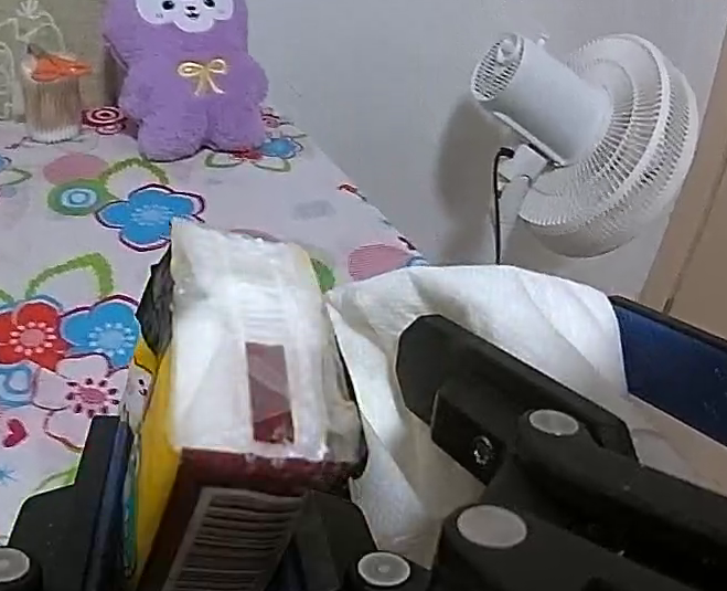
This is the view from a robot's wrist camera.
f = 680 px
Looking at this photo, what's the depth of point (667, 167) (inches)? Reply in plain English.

Point (667, 167) lies at roughly 27.5 in from the camera.

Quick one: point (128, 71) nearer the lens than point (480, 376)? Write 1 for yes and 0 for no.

0

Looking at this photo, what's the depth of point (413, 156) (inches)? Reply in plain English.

From the lens, point (413, 156) is about 35.9 in away.

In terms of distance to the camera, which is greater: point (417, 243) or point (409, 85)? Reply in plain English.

Of the pair point (417, 243) and point (409, 85), the one farther out is point (417, 243).

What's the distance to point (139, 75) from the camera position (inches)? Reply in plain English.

Seen from the camera, point (139, 75) lies at a depth of 21.5 in.

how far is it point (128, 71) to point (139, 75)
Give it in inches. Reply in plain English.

Point (128, 71) and point (139, 75) sit about 0.7 in from each other.

